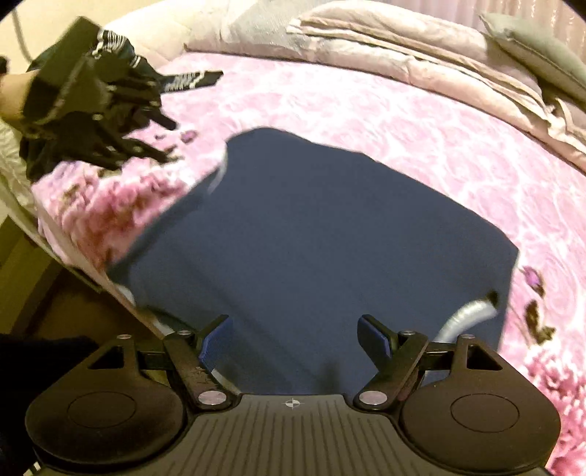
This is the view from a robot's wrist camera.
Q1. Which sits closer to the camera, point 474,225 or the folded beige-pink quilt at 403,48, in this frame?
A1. Point 474,225

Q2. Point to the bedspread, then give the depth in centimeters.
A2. 403,121, 44.0 cm

